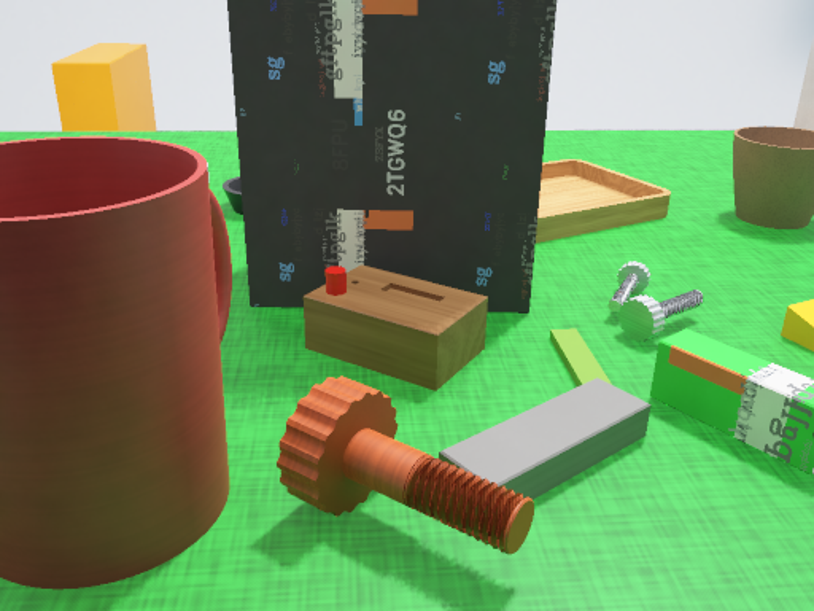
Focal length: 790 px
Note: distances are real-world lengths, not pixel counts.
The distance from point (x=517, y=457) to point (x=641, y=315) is 15.4 centimetres.
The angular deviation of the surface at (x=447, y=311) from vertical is 89 degrees.
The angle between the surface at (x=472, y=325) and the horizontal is 90 degrees.
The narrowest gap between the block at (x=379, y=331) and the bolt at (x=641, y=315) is 7.8 centimetres.
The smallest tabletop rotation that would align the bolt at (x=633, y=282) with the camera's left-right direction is 63 degrees.
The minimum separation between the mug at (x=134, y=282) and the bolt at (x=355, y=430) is 2.2 centimetres.
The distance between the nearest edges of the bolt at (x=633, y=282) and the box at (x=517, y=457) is 9.8 centimetres.
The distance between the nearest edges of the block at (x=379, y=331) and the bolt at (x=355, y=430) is 6.3 centimetres.
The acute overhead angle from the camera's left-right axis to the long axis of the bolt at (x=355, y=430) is 36 degrees.
